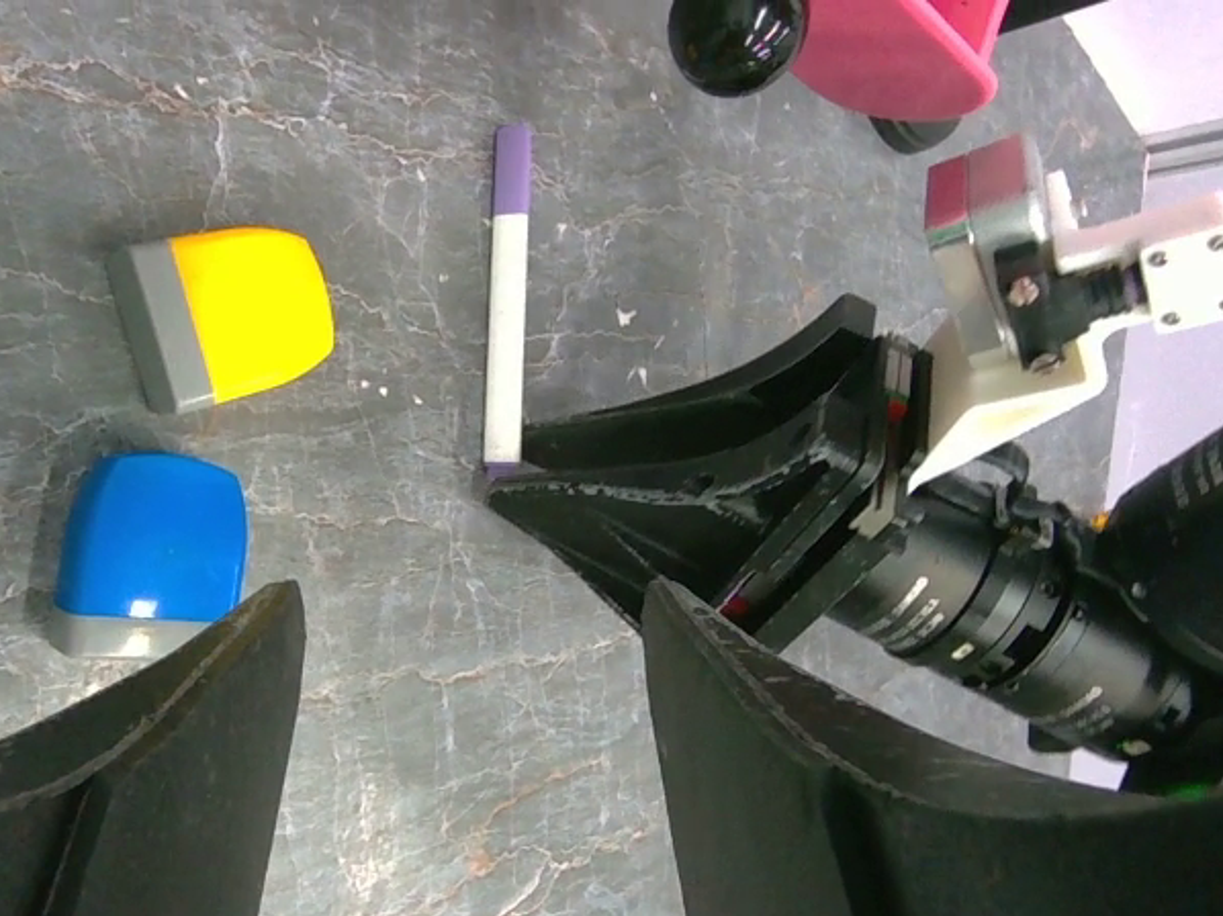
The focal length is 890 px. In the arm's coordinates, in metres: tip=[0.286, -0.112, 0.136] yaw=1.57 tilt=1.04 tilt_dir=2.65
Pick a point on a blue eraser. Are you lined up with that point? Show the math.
Blue eraser: pixel (154, 546)
Going straight down, the gripper lands at: (224, 559)
Offset right in the picture ≈ -0.018 m
Offset up in the picture ≈ 0.004 m
Picture right, in the arm's axes = (cos(yaw), sin(yaw)) = (cos(1.57), sin(1.57)) = (0.001, 1.000)
Picture up, in the arm's axes = (-sin(yaw), cos(yaw)) = (-1.000, 0.001)
Move = offset right * picture right + offset up * picture up = -0.018 * (0.001, 1.000) + 0.004 * (-1.000, 0.001) = (-0.004, -0.018) m
Target = tip + move = (0.286, -0.112) + (-0.004, -0.018) = (0.282, -0.130) m
Distance to move = sqrt((-0.004)^2 + (-0.018)^2) = 0.018 m
Lined up (within 0.02 m)? 0.018 < 0.02, so yes
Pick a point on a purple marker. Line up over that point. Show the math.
Purple marker: pixel (504, 387)
Going straight down, the gripper lands at: (224, 559)
Offset right in the picture ≈ 0.110 m
Offset up in the picture ≈ 0.052 m
Picture right, in the arm's axes = (cos(yaw), sin(yaw)) = (cos(1.57), sin(1.57)) = (0.001, 1.000)
Picture up, in the arm's axes = (-sin(yaw), cos(yaw)) = (-1.000, 0.001)
Move = offset right * picture right + offset up * picture up = 0.110 * (0.001, 1.000) + 0.052 * (-1.000, 0.001) = (-0.052, 0.110) m
Target = tip + move = (0.286, -0.112) + (-0.052, 0.110) = (0.234, -0.002) m
Distance to move = sqrt((-0.052)^2 + 0.110^2) = 0.122 m
Already lined up (within 0.02 m)? 0.122 >= 0.02, so no
